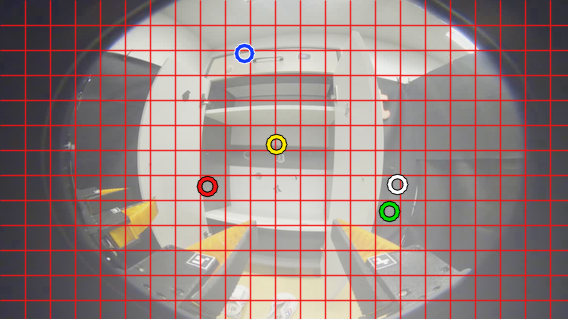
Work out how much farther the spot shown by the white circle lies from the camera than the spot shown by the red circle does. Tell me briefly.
Around 0.305 m deeper.

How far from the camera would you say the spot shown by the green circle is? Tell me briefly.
I'd estimate 0.872 m.

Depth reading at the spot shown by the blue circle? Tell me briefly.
0.482 m from the camera.

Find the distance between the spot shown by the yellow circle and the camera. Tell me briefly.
About 0.748 m.

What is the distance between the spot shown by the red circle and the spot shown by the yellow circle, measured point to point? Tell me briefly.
About 0.391 m.

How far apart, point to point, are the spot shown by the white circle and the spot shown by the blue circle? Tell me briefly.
About 1.261 m apart.

